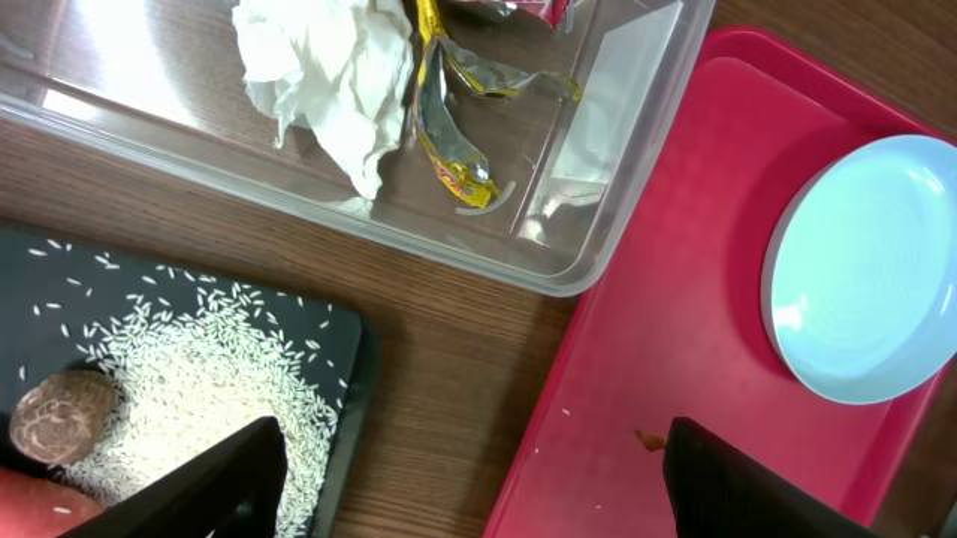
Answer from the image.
How far away along the pointing direction is the crumpled white tissue near (329, 75) from the gripper fingertips?
Options: 17.3 cm | 35.7 cm
17.3 cm

Approach-axis distance from fingertips to the red tray near (673, 299), please.
Options: 9.9 cm | 4.7 cm | 20.6 cm | 43.0 cm
20.6 cm

Is the black tray near (337, 329) inside 45 cm of the manipulator's finger tips?
Options: Yes | No
Yes

Forward distance along the tool axis, fingertips to the plate near (868, 269)?
Options: 5.4 cm | 11.3 cm | 23.6 cm | 2.6 cm
23.6 cm

What planar nudge makes the fingers point straight at the yellow wrapper near (447, 142)?
Options: left 1.6 cm and down 2.2 cm | left 1.6 cm and up 2.2 cm
left 1.6 cm and up 2.2 cm

How far is the crumpled white tissue near (329, 75) from the tool's pointing line, up or down, in the wrist camera image?
Options: down 5.5 cm | up 5.5 cm
up 5.5 cm

